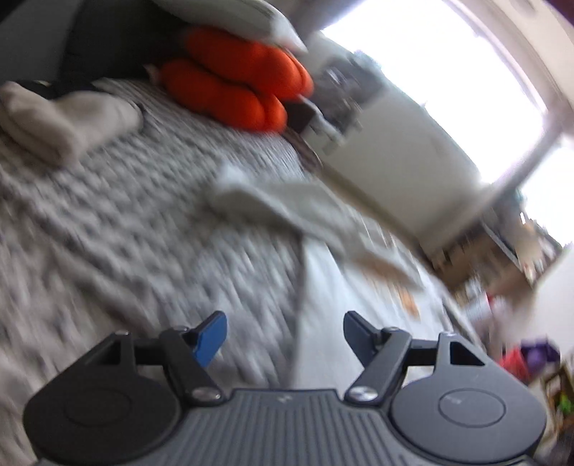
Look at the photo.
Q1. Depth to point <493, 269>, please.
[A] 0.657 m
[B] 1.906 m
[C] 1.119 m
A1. B

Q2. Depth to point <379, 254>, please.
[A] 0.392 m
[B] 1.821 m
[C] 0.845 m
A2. A

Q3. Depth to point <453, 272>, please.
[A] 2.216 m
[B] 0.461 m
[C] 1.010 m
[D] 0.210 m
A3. A

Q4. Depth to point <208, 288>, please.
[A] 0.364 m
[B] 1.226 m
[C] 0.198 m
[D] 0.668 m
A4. C

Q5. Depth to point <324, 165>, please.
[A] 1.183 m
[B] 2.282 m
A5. B

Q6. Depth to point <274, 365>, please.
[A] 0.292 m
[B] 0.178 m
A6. B

